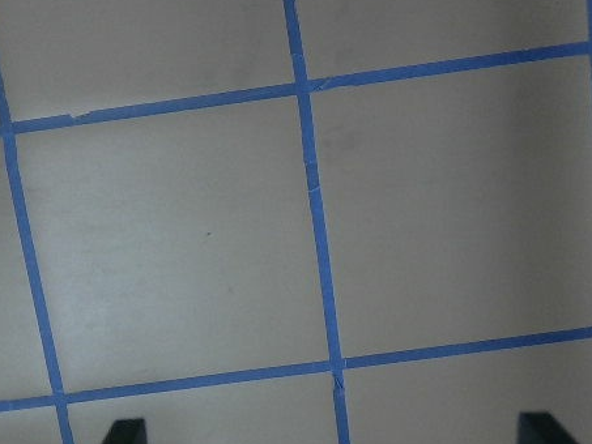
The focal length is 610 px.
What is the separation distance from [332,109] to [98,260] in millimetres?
230

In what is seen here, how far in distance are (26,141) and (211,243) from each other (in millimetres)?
171

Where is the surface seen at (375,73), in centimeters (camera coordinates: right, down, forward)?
(6.3, -11.8, 48.4)

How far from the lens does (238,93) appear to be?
1.589ft

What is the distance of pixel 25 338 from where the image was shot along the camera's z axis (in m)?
0.513

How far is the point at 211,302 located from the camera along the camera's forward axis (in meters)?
0.510

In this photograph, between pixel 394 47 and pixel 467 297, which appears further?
pixel 467 297

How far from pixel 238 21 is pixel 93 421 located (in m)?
0.359

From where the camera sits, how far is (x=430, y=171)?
496mm

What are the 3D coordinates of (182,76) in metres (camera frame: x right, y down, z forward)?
(-0.091, -0.117, 0.482)

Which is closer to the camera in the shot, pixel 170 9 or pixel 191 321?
pixel 170 9

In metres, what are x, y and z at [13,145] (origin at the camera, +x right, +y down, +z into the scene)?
(-0.230, -0.062, 0.489)

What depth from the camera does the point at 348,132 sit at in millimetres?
490

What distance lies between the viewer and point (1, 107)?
0.484 meters

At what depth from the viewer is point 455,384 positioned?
52.4 cm

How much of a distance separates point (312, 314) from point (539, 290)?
0.623 ft

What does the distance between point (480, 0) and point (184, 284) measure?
329mm

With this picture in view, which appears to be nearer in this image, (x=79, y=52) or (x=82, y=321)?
(x=79, y=52)

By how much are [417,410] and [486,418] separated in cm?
6.0

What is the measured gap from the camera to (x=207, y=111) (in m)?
0.486

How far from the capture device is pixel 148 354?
0.516 metres
